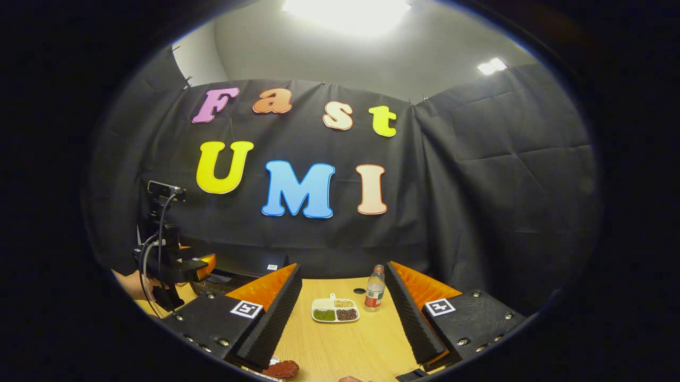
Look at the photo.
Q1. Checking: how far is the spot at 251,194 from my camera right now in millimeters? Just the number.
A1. 733

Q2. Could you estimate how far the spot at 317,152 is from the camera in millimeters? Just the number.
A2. 838

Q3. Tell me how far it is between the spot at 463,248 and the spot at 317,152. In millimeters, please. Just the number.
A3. 927

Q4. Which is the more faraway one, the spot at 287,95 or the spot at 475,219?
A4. spot at 287,95

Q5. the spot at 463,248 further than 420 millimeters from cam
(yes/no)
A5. Yes.

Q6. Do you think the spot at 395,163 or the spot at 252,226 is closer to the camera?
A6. spot at 252,226

